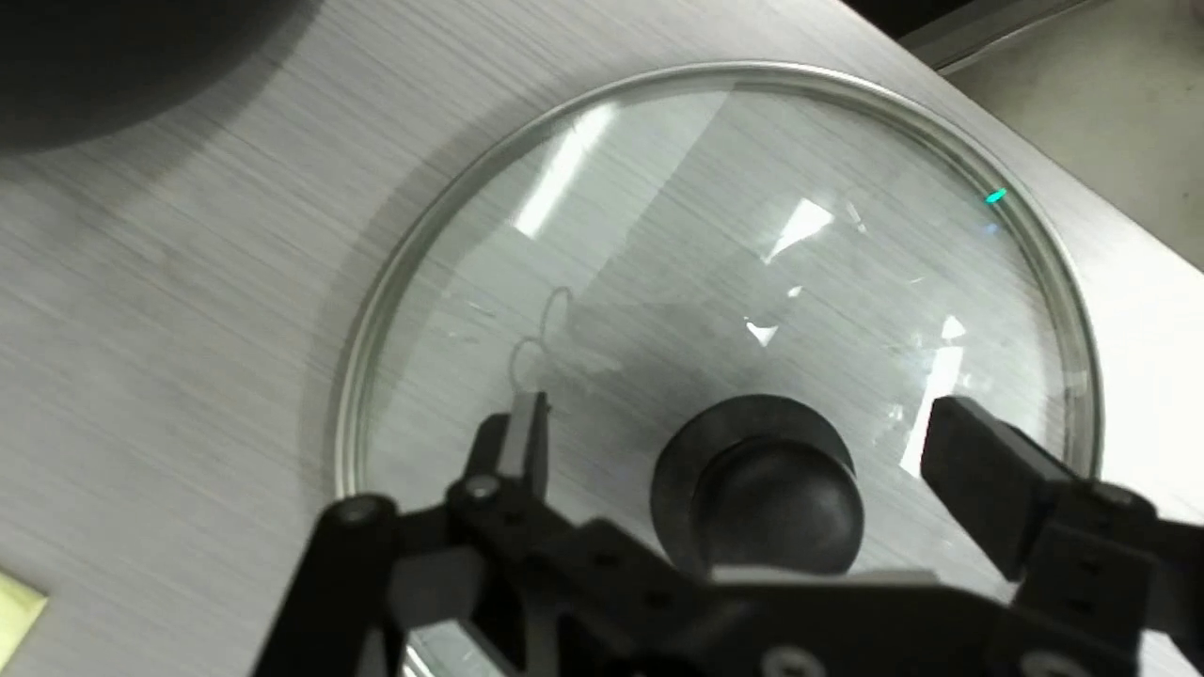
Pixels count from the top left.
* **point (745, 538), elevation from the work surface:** 5.7cm
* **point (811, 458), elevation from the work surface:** 5.5cm
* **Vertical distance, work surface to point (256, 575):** 0.0cm
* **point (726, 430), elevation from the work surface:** 3.7cm
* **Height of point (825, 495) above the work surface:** 5.9cm
